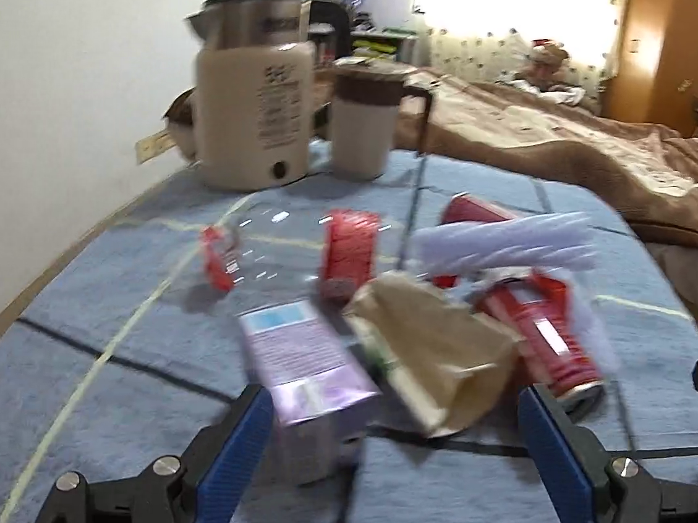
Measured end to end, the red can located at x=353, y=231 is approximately 2.3 inches.
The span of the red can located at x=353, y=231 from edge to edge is 1.2 inches.
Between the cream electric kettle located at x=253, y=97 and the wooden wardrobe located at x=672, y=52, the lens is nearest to the cream electric kettle.
